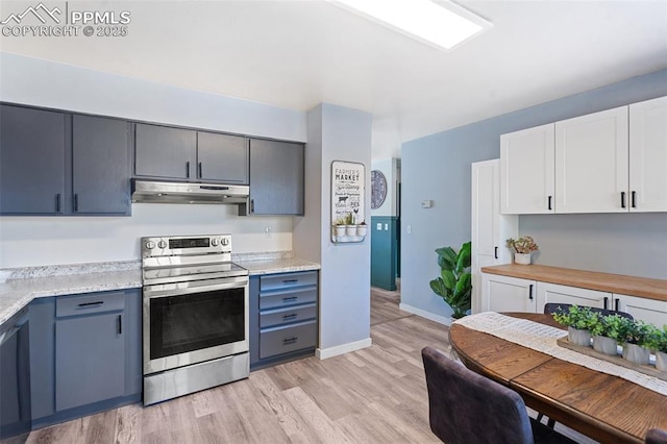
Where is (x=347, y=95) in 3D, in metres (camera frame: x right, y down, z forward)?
(0.13, -1.18, 2.96)

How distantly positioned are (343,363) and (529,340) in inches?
74.4

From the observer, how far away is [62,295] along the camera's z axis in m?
2.09

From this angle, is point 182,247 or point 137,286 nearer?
point 137,286

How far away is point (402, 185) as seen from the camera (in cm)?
482

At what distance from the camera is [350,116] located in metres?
3.31

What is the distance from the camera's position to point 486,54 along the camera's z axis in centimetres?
221

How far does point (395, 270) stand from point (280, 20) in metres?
4.97

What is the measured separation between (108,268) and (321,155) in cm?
213

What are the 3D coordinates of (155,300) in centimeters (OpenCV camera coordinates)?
(-133, 59, 237)

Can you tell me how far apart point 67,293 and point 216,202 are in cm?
136

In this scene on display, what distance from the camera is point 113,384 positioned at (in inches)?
89.0

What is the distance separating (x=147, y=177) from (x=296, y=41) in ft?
5.44

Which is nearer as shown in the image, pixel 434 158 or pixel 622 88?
pixel 622 88

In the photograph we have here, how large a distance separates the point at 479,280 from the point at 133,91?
3.74 metres

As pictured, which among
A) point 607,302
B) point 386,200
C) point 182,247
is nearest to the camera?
point 607,302

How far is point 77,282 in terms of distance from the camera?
2262 mm

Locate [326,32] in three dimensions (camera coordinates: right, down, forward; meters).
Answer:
(-0.04, -1.17, 1.95)

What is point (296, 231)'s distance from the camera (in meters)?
3.60

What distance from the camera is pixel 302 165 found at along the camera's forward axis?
3.43 meters

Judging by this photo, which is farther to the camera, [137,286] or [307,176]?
[307,176]

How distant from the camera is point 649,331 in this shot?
4.02 feet

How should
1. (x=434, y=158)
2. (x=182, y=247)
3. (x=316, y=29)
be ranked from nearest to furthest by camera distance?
(x=316, y=29) → (x=182, y=247) → (x=434, y=158)
